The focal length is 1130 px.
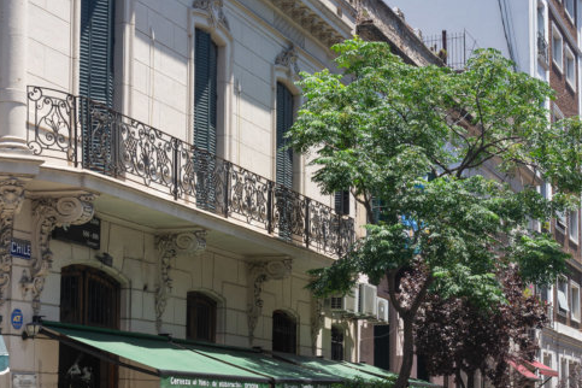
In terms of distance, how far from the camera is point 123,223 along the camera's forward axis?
17572mm

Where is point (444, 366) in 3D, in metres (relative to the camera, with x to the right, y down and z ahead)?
(4.00, 4.54, 29.89)

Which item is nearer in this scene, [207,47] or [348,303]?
[207,47]

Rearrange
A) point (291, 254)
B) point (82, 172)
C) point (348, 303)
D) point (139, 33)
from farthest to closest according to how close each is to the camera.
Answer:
point (348, 303)
point (291, 254)
point (139, 33)
point (82, 172)

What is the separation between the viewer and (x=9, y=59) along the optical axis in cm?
1461

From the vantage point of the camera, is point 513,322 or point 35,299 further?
point 513,322

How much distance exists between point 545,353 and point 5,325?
36398mm

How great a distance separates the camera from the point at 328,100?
2134 cm

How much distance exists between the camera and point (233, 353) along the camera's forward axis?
20.0 m

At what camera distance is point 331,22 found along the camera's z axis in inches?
1009

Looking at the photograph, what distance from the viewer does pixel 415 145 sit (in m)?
21.0

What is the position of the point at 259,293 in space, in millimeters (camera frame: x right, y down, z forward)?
(-618, 1961, 22212)

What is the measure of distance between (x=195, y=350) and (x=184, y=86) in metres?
4.65

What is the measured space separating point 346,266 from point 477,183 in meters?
2.83

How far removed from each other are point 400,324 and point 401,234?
465 inches

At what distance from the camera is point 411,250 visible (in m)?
20.1

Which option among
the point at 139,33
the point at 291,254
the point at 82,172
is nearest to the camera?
the point at 82,172

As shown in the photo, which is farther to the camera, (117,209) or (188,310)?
(188,310)

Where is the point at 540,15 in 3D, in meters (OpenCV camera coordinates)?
(10.08, -7.25, 46.95)

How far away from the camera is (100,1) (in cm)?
1725

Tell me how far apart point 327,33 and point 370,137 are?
599 centimetres

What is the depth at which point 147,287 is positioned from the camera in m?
18.3

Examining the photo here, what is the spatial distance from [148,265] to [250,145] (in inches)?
181
